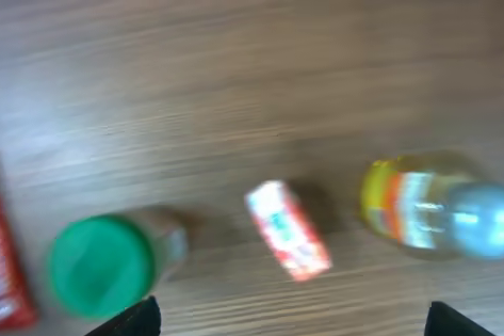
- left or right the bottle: right
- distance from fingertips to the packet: 15.2 cm
